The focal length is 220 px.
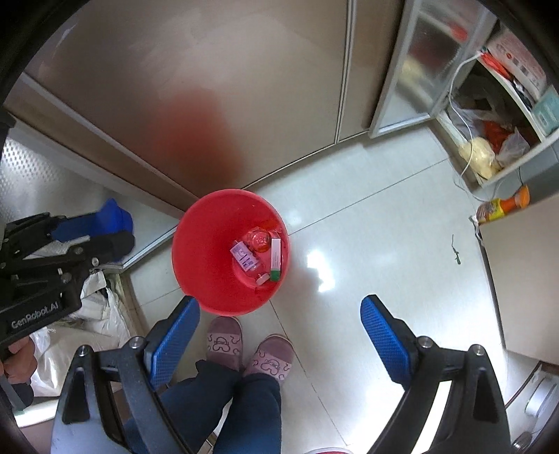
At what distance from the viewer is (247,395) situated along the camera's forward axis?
36.2cm

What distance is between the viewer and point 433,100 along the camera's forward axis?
402 mm

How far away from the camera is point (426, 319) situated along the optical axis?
462 mm

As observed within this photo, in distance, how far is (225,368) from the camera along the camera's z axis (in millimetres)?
452

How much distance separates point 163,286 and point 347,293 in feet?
1.77

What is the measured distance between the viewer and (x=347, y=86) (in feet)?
1.00

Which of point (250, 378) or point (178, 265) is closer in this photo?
point (178, 265)

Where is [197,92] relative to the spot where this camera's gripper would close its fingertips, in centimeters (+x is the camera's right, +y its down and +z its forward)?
(-11.0, -22.3, 8.2)

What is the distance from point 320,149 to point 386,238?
0.29 metres

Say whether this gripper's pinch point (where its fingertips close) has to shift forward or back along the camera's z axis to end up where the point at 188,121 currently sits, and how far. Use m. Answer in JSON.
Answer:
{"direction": "forward", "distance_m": 0.120}

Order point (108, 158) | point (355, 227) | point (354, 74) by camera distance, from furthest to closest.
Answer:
point (355, 227)
point (354, 74)
point (108, 158)

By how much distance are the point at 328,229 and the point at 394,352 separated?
1.584ft

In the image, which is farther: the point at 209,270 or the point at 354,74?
the point at 209,270

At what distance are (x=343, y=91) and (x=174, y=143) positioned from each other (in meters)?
0.31

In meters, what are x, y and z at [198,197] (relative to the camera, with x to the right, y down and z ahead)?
(-0.190, -0.092, 0.453)

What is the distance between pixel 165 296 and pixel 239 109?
56.4 cm

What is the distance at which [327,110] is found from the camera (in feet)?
1.19

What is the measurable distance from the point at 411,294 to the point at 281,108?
0.54 m

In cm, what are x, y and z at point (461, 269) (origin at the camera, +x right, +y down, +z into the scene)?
(54.3, 9.7, 46.5)

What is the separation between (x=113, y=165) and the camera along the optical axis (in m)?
0.23

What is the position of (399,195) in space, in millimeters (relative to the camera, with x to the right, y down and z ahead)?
(334, -120, 530)

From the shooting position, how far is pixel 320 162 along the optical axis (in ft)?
1.88

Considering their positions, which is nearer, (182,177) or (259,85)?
(259,85)

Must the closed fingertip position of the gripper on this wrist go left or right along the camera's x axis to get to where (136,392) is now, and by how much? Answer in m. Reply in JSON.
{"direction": "left", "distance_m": 0.048}

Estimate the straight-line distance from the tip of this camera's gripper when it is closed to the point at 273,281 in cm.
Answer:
36.6

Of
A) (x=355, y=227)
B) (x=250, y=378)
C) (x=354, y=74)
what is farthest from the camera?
(x=355, y=227)

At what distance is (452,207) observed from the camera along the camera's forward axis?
1.634 ft
